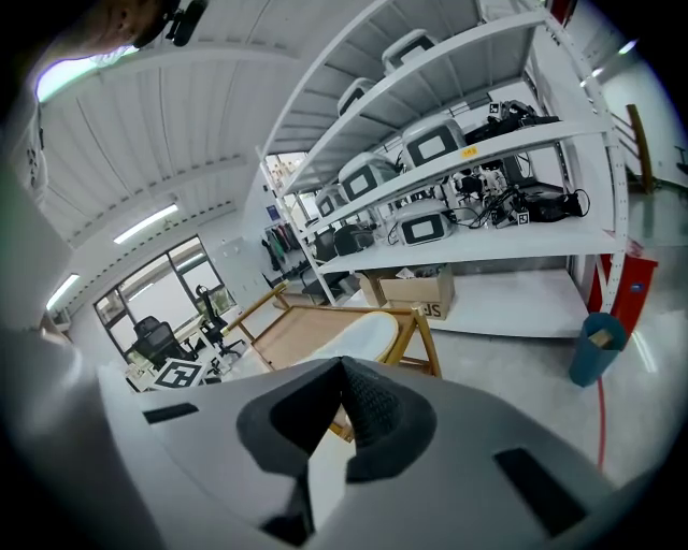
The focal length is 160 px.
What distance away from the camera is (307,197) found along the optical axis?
17.945ft

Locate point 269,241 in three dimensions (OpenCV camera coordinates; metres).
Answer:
(-1.943, -1.031, 4.059)

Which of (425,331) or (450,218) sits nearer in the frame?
(425,331)

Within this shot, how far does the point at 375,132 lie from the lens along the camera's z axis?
880mm

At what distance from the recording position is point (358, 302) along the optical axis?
1623 millimetres

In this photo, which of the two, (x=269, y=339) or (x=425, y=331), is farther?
(x=269, y=339)

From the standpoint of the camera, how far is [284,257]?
4.246m

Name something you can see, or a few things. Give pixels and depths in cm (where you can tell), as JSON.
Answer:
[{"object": "table", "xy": [295, 331], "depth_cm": 58.0}, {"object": "white slippers", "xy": [360, 333]}]

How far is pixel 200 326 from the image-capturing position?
5.593 feet

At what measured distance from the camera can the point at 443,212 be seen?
788 mm

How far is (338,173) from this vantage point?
1450mm

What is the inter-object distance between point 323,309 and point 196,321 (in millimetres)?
2320

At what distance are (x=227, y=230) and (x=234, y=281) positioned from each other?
55.49 inches

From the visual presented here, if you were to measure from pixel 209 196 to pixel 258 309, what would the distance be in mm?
2819

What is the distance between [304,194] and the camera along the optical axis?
5.380m

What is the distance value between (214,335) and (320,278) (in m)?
1.834

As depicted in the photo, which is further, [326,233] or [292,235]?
[292,235]

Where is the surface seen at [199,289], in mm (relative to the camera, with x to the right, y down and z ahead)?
(-2033, 135, 1883)
